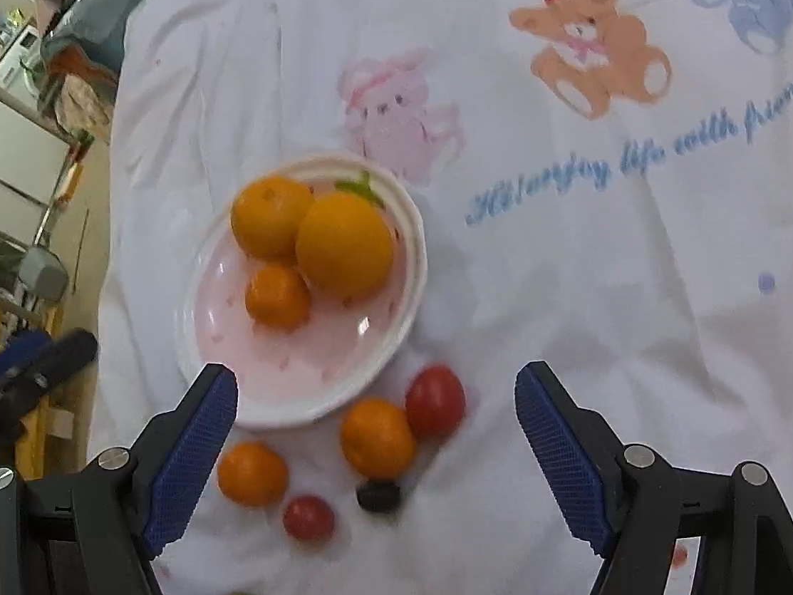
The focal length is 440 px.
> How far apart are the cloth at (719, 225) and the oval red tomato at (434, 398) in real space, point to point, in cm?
Roughly 17.8 centimetres.
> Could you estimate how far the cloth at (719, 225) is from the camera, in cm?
Around 18.1 centimetres.
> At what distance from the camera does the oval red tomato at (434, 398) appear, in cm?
Around 20.7 centimetres.
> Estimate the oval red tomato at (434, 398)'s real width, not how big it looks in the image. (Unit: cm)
3.0 centimetres, roughly.
